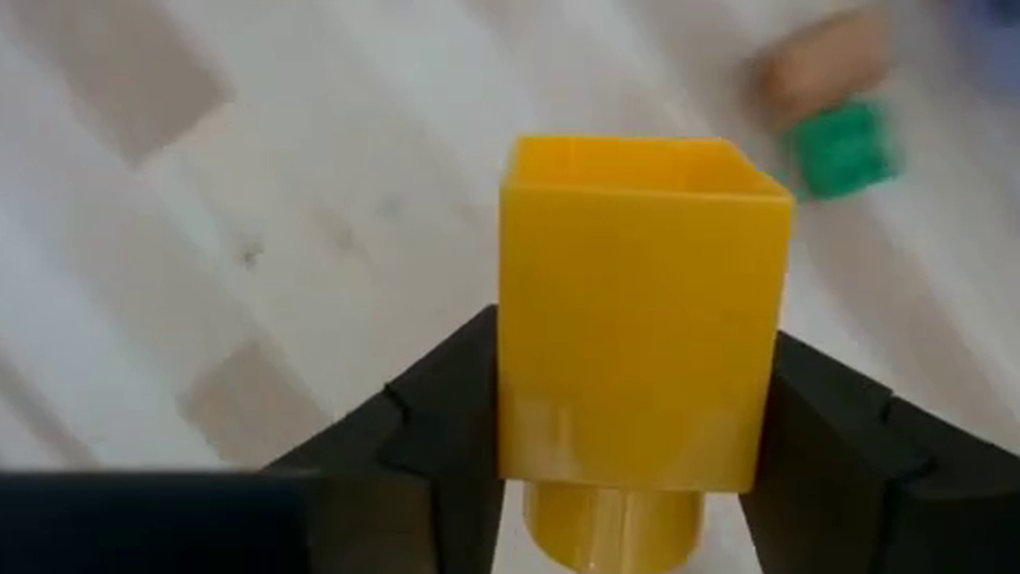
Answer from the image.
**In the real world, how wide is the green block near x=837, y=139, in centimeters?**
I'd put it at 3.3 cm.

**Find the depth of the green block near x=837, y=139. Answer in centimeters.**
The camera is 25.5 cm from the green block near x=837, y=139.

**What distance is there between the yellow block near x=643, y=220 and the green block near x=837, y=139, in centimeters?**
Roughly 20.6 cm.

